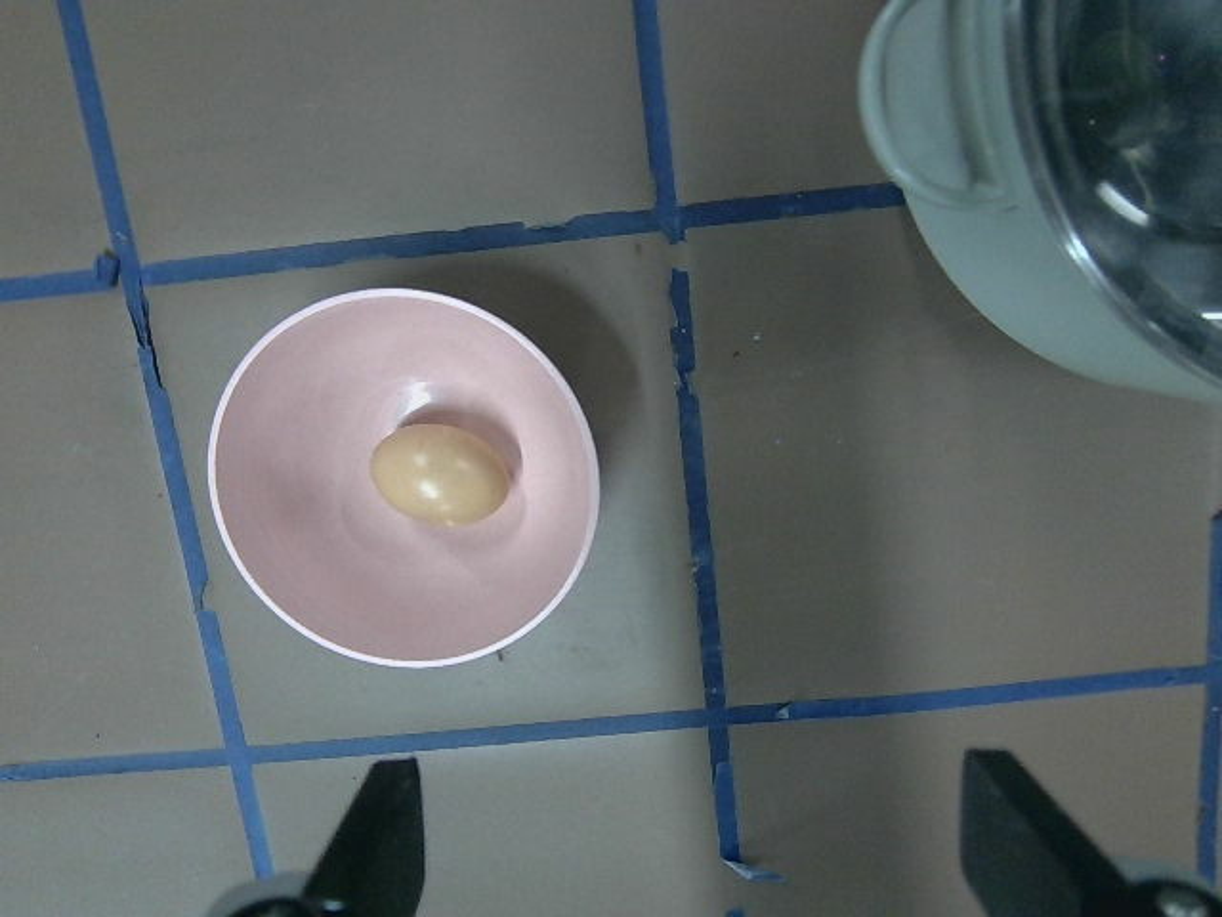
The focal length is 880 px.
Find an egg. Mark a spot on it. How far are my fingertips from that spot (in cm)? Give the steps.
Where the fingertips would meet: pixel (684, 778), depth ~ 16.0 cm
Egg: pixel (434, 472), depth ~ 37.0 cm
Ahead = object depth - fingertip depth = 37.0 - 16.0 = 21.0 cm
Right of the fingertips ~ -8.9 cm
Down from the fingertips ~ -5.2 cm
Total distance = sqrt(ahead**2 + right**2 + down**2) = sqrt(21.0**2 + (-8.9)**2 + (-5.2)**2) = 23.4 cm
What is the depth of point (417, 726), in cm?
43.8
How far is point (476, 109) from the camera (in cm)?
36.7
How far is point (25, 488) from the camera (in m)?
0.410
